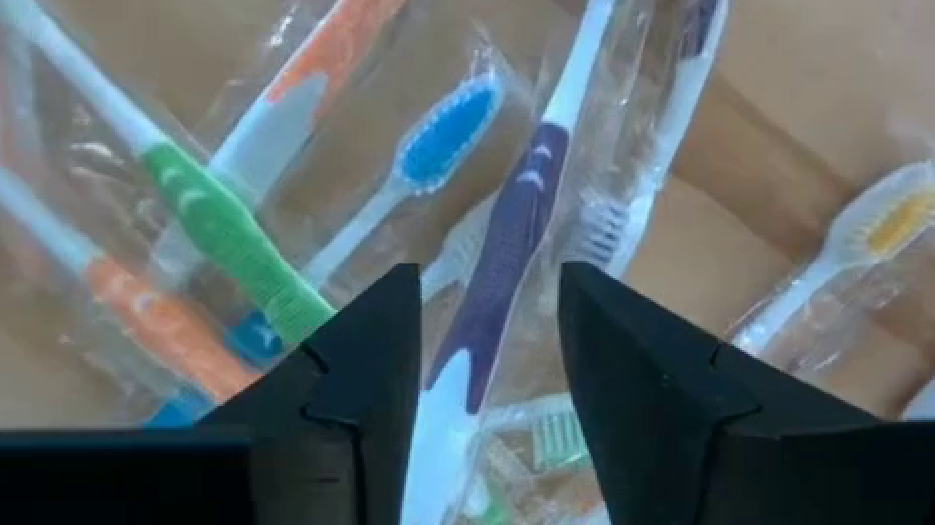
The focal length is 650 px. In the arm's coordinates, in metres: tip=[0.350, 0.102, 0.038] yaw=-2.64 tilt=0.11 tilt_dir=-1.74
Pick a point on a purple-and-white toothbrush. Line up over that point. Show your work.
Purple-and-white toothbrush: pixel (510, 211)
Going straight down, the gripper lands at: (485, 241)
Offset right in the picture ≈ 0.005 m
Offset up in the picture ≈ 0.005 m
Picture right, in the arm's axes = (cos(yaw), sin(yaw)) = (cos(-2.64), sin(-2.64)) = (-0.877, -0.481)
Picture up, in the arm's axes = (-sin(yaw), cos(yaw)) = (0.481, -0.877)
Move = offset right × picture right + offset up × picture up = 0.005 × (-0.877, -0.481) + 0.005 × (0.481, -0.877) = (-0.002, -0.007) m
Goal = tip + move = (0.350, 0.102) + (-0.002, -0.007) = (0.348, 0.095) m
Length of the move = √((-0.002)² + (-0.007)²) = 0.007 m
Lined up to begin with (within 0.02 m)? 0.007 < 0.02, so yes
